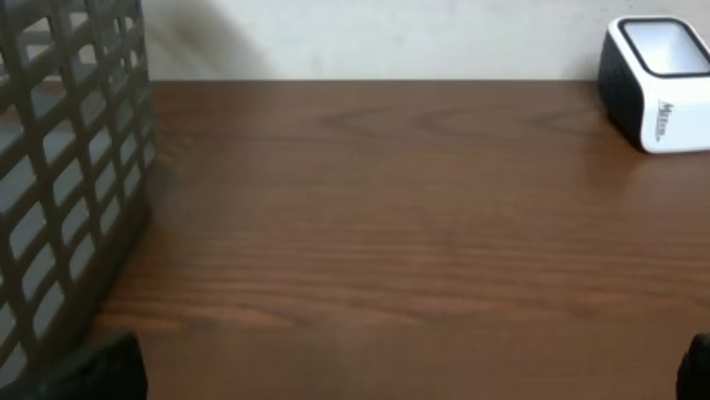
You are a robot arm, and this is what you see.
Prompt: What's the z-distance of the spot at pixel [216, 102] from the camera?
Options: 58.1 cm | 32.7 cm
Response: 58.1 cm

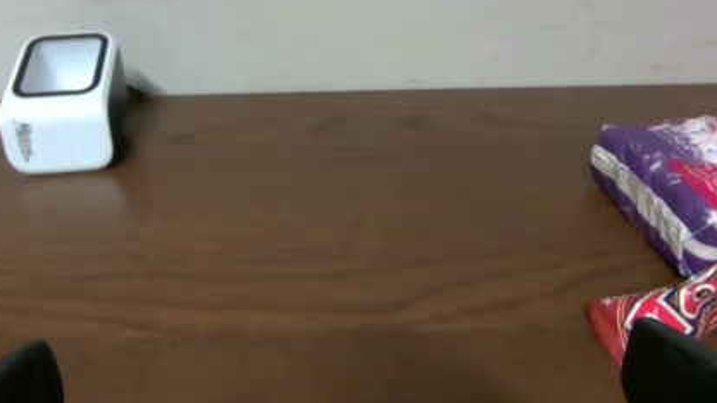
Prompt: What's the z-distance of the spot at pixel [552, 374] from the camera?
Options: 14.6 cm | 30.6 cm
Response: 30.6 cm

